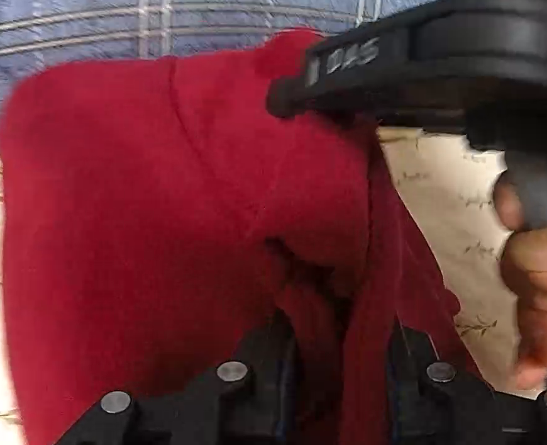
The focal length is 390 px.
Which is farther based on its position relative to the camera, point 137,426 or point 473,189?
point 473,189

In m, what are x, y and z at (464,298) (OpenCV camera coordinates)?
(0.110, 0.046, 0.203)

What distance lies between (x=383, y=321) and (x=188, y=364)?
0.058 m

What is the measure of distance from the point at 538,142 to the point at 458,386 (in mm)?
63

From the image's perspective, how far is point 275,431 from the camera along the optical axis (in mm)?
71

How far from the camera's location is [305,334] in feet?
0.327

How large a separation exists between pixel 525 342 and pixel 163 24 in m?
0.259

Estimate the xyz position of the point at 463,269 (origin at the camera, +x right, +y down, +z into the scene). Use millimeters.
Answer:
(116, 31, 217)

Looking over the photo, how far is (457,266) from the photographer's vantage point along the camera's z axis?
218 mm

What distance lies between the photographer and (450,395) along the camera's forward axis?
6.9cm

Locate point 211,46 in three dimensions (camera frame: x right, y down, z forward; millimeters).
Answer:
(-46, -118, 243)

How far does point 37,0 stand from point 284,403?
25.5cm

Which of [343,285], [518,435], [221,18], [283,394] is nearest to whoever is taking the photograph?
[518,435]

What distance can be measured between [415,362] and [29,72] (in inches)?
10.40

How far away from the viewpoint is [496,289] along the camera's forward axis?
209mm

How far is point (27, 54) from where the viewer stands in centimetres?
19.7

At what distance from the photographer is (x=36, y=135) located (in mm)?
146

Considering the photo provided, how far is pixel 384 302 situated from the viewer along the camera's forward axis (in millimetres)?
103

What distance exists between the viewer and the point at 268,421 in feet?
0.242

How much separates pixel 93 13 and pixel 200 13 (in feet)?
0.236

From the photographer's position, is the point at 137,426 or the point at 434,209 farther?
the point at 434,209

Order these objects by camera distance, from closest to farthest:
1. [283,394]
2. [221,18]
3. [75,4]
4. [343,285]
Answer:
[283,394] → [343,285] → [75,4] → [221,18]
